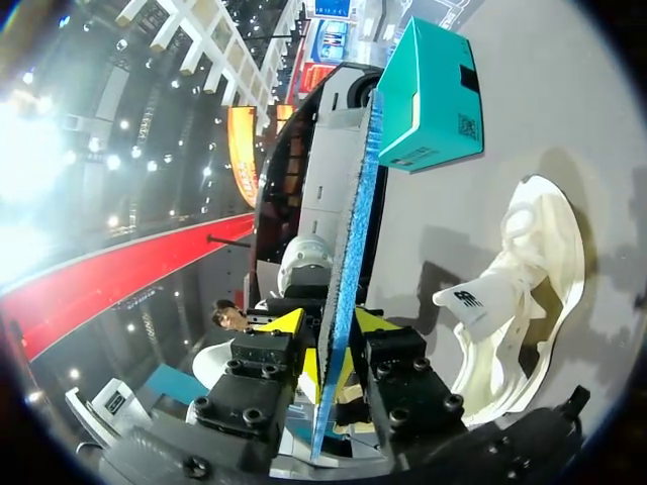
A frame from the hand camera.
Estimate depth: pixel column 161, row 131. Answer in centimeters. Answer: Around 374.1 cm.
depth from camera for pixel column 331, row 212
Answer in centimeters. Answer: Looks like 257.4 cm.
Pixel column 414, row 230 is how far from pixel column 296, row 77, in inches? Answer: My estimate is 301.2 in.
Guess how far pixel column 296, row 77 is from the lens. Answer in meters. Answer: I'd say 5.895 m.
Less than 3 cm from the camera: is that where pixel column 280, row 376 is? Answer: no
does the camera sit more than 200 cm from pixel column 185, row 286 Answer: yes
